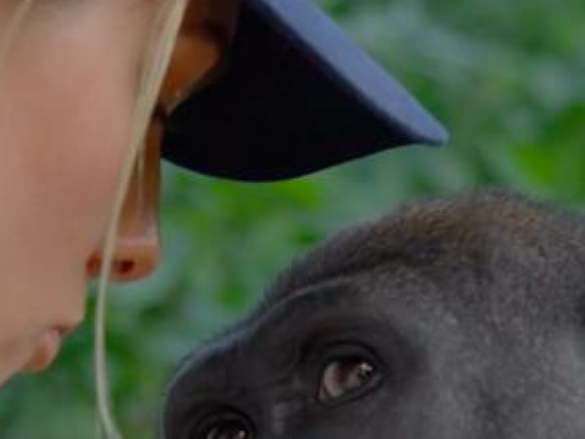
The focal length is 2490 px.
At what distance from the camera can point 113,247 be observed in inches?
94.8

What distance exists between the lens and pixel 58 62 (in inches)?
87.9

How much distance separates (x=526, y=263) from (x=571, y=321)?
0.10 m

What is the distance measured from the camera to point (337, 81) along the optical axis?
2.49 m

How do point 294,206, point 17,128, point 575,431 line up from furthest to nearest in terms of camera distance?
point 294,206
point 575,431
point 17,128

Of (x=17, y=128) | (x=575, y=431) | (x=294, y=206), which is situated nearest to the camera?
(x=17, y=128)

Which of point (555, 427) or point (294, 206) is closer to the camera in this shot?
point (555, 427)

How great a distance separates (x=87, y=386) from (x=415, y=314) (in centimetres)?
173

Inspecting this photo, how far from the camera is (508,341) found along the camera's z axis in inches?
115

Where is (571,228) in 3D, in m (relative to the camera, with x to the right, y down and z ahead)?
(0.35, 0.01, 3.09)

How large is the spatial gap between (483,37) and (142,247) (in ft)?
8.64

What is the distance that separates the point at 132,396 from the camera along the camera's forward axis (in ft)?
15.1

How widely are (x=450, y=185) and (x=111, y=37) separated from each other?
7.50ft

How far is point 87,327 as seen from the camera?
14.9ft

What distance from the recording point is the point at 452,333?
2889 millimetres

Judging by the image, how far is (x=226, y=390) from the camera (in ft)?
9.55

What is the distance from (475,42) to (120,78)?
2.70 metres

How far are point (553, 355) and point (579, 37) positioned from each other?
2.31 m

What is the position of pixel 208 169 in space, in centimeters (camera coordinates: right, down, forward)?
(-10, -6, 285)

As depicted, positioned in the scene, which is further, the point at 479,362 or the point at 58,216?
the point at 479,362

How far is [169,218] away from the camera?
440 cm

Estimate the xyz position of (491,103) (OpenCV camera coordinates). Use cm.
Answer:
(38, -22, 475)

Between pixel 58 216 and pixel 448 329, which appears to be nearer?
pixel 58 216
